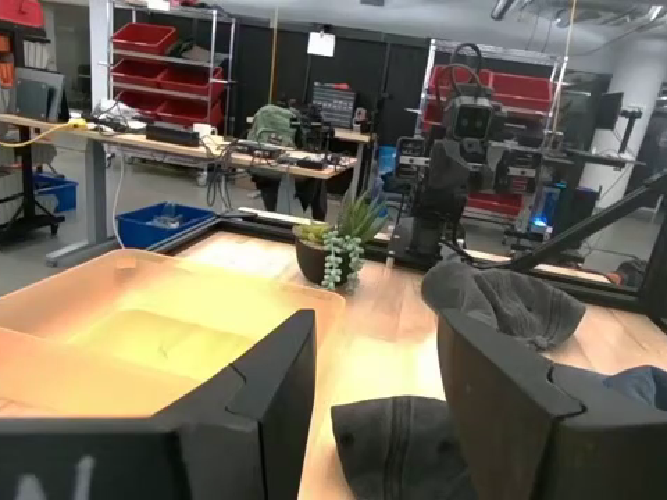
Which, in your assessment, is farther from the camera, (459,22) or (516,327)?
(459,22)

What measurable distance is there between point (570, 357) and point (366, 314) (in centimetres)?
25.2

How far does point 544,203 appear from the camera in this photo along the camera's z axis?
355.1 cm

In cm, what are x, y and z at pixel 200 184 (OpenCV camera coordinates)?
(-139.0, -69.0, 473.4)

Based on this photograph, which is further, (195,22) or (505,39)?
(195,22)

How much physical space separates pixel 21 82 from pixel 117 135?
0.876m

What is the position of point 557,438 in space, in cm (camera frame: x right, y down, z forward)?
(2.9, 2.4, 5.7)

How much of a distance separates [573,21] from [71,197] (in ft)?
15.288

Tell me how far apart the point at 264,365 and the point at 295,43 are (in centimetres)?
530.5

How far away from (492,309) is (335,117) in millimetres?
4509

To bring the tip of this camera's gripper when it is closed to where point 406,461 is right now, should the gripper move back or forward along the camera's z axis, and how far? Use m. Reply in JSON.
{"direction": "forward", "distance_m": 0.187}

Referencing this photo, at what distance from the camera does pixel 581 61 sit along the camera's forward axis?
13.077 feet

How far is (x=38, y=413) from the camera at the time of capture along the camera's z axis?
0.339 metres

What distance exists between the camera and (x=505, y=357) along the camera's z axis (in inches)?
2.99

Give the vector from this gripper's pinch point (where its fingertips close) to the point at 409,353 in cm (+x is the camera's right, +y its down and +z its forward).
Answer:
(7.2, 9.5, 38.7)

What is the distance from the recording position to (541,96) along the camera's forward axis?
13.034 ft

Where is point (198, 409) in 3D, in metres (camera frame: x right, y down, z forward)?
(-0.019, 0.022, 0.062)

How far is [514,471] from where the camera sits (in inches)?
2.73

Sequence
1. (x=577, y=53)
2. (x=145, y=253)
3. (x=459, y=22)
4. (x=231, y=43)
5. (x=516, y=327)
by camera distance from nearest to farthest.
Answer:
(x=145, y=253)
(x=516, y=327)
(x=577, y=53)
(x=459, y=22)
(x=231, y=43)

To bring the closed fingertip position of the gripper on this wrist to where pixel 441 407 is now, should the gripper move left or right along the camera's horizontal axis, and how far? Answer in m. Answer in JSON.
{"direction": "right", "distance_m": 0.065}

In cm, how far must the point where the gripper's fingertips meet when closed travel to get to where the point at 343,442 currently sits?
21.7

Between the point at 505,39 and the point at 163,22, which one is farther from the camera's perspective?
the point at 163,22

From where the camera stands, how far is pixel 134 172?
4.816 meters

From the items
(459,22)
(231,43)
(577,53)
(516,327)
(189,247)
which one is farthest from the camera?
(231,43)

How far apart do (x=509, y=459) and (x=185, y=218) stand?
3645mm

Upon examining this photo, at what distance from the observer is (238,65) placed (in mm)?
5042

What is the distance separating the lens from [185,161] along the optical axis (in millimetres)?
2540
